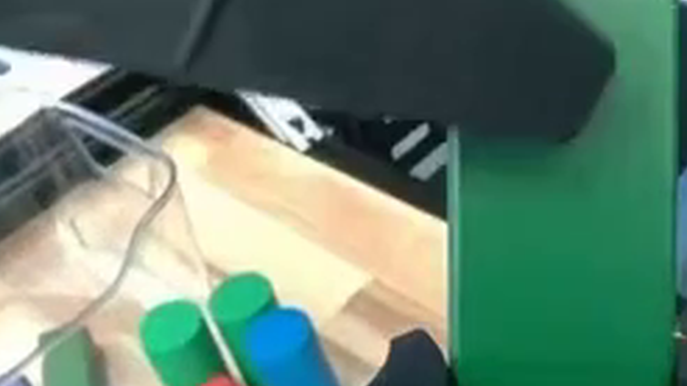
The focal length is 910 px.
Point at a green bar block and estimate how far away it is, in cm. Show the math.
Location: (559, 216)
Endpoints: (451, 326), (671, 329)
Size in pixels = √((671 − 451)² + (329 − 326)²) = 220 px
True size ≈ 2.4 cm
Depth = focal length × true size ÷ size in pixels = 910 × 2.4 ÷ 220 = 9.9 cm
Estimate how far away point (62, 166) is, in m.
0.581
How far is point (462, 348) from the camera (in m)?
0.097
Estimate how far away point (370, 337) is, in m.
0.459
